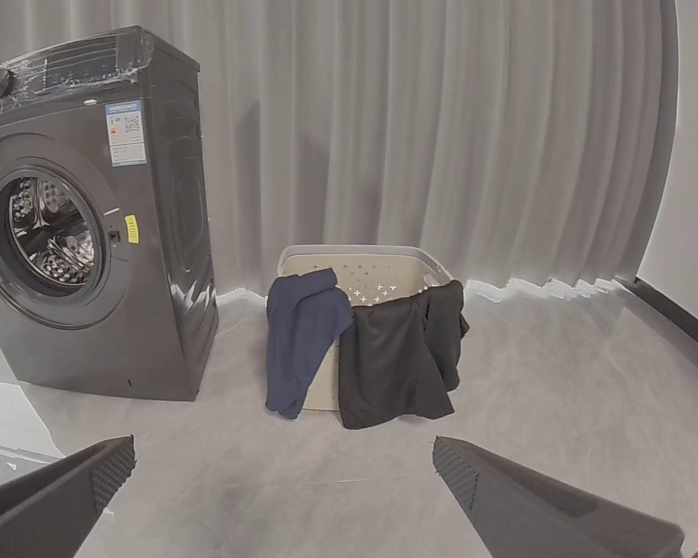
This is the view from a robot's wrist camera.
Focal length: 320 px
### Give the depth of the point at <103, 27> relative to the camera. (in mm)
Close to 668 mm.

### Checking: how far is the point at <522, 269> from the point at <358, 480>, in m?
Straight line: 1.228 m.

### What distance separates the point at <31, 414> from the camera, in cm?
55.5 cm.

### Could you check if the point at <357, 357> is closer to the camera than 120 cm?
Yep.

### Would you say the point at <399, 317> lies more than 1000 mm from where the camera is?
Nope.

